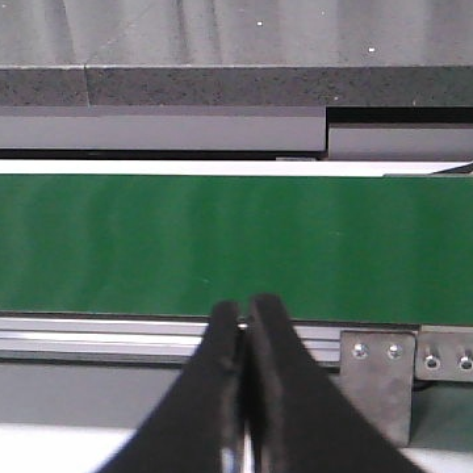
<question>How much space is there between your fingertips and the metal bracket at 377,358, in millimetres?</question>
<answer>196</answer>
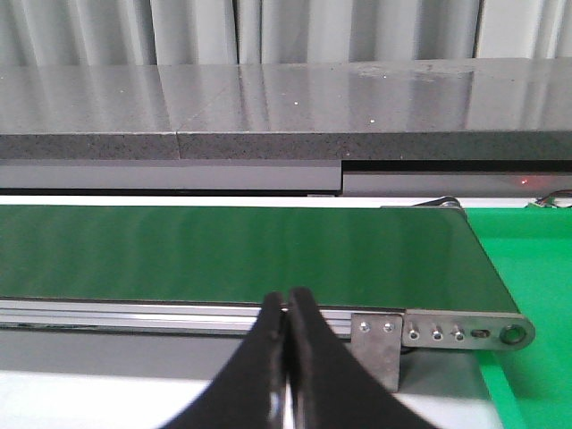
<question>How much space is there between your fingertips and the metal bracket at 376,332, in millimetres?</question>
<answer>195</answer>
